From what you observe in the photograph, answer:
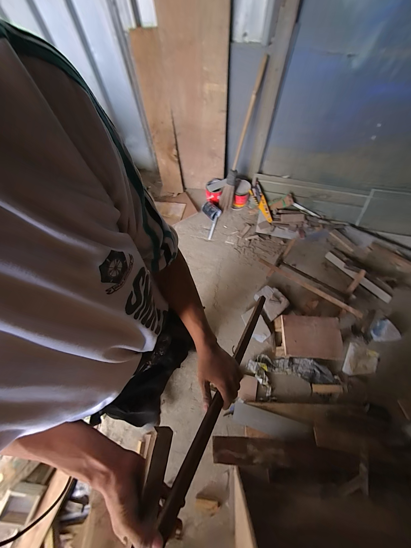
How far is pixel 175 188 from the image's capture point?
6.021 feet

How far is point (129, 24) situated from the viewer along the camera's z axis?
3.475 feet

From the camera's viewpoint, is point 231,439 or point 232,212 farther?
point 232,212

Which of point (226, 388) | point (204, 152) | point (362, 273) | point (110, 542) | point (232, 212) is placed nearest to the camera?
point (226, 388)

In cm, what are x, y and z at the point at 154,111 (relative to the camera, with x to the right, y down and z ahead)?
(-35.1, -111.2, 139.5)

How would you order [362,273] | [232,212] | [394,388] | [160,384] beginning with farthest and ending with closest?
[232,212] > [362,273] > [394,388] > [160,384]

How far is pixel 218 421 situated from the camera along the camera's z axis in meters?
1.189

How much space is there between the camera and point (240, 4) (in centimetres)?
91.5

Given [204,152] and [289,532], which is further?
[204,152]

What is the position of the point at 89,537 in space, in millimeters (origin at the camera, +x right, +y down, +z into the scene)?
(-538, 1222, 948)

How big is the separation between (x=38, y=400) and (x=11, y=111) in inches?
9.54

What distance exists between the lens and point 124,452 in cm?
35.4

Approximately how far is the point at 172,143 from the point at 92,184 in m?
1.637

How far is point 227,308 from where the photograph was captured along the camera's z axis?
1.465 meters

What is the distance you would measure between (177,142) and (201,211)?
0.535 metres

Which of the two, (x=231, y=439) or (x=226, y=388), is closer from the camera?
(x=226, y=388)

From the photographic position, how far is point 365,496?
1.001 metres

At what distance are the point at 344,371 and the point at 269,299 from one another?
24.35 inches

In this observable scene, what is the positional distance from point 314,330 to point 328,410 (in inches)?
17.92

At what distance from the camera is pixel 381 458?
0.994 meters

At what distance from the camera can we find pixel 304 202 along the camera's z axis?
1691 mm

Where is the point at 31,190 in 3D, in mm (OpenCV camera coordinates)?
(-119, -57, 139)

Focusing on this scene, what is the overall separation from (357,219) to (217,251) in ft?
3.900
